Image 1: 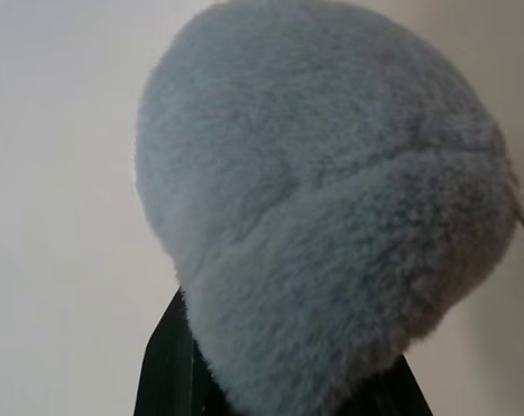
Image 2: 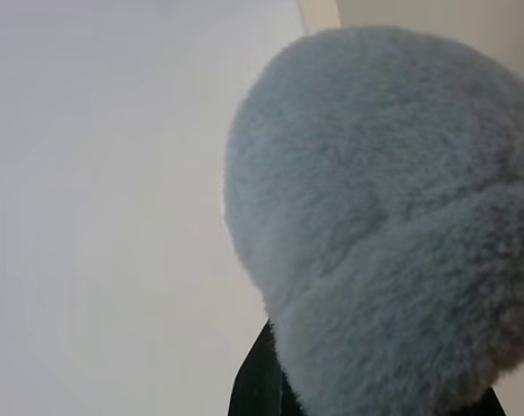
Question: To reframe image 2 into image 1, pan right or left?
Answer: Right.

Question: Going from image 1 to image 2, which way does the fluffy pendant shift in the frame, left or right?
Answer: Right.

